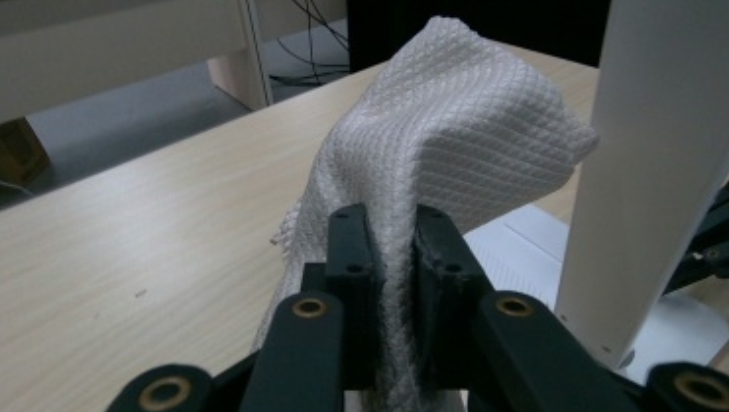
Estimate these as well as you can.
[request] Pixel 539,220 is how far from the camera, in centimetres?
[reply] 33.9 cm
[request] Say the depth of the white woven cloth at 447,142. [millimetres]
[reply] 102 mm
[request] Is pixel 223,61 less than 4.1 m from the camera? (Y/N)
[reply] Y
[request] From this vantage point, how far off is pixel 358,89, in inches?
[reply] 23.0 in
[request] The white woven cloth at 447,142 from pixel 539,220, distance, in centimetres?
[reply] 26.6 cm
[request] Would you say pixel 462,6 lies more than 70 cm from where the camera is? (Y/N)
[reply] Y
